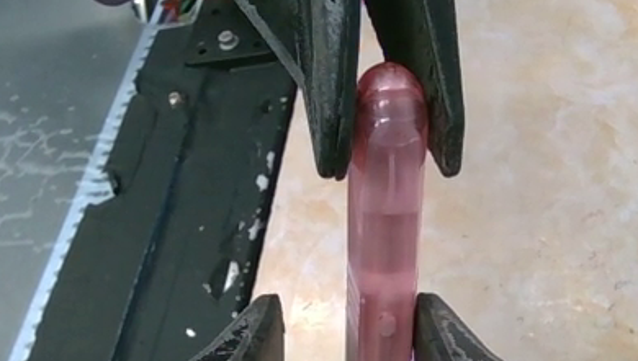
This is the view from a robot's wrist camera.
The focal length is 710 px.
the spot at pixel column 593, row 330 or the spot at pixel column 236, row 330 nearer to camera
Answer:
The spot at pixel column 236, row 330.
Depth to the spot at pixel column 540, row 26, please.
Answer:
411 mm.
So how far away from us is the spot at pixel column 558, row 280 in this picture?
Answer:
311 mm.
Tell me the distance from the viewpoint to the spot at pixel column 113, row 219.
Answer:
417 mm.
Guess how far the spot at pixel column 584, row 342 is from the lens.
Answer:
289 mm.
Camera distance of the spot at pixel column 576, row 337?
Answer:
292 mm.
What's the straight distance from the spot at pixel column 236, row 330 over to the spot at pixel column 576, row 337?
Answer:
216 mm.
